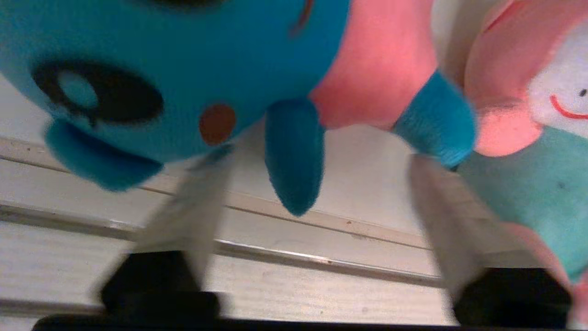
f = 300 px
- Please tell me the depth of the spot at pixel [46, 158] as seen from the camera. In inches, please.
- Roughly 6.6 inches.
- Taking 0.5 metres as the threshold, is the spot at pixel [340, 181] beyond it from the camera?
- No.
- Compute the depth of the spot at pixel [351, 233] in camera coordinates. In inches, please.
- Roughly 9.3 inches.
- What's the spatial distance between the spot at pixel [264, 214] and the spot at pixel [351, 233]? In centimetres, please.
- Roughly 7.4 centimetres.
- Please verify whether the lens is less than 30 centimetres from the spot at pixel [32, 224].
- Yes.
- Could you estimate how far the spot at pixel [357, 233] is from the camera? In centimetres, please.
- Roughly 23.9 centimetres.
